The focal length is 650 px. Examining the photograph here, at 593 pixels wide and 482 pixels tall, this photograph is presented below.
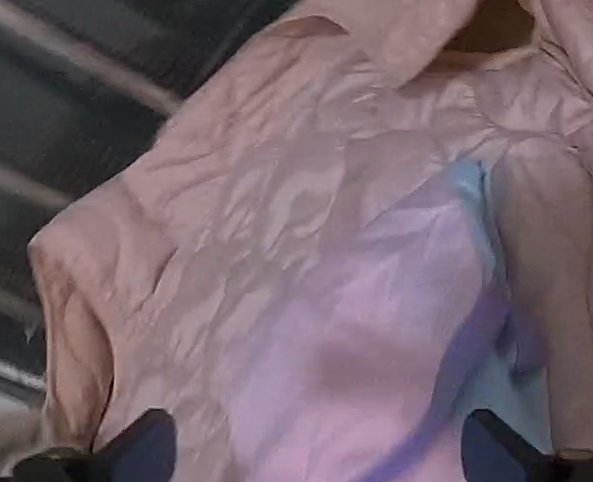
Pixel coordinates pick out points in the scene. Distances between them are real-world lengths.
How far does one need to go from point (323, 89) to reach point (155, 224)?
0.176 metres

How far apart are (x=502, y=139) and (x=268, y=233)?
0.154m

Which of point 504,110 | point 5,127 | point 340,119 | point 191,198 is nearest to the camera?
point 504,110

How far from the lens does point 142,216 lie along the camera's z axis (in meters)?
0.516

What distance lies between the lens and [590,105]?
21.8 cm

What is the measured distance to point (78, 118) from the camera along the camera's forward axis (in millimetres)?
558

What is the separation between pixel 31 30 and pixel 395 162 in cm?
36.6

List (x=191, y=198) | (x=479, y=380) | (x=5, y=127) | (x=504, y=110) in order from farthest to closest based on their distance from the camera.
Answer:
(x=5, y=127), (x=191, y=198), (x=504, y=110), (x=479, y=380)

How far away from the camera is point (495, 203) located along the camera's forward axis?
244 millimetres

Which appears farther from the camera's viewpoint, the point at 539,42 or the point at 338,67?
the point at 338,67

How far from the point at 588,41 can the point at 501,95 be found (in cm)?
5.9

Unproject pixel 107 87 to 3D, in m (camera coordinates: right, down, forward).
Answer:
(-0.167, -0.136, 0.548)

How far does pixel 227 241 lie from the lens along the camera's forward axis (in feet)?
1.319

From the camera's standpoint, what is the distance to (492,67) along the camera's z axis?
0.293 m

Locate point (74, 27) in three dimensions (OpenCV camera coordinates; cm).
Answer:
(-19.0, -18.3, 51.3)

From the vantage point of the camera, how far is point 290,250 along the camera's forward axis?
34.4 cm

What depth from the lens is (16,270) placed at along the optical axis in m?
0.655

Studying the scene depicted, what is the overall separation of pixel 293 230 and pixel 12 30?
0.337 meters

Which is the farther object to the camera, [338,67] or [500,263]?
[338,67]

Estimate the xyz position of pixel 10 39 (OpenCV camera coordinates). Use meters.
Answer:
(-0.248, -0.176, 0.509)

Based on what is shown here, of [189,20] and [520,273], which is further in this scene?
[189,20]

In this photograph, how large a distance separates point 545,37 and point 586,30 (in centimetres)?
4.5

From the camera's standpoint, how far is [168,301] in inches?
16.52
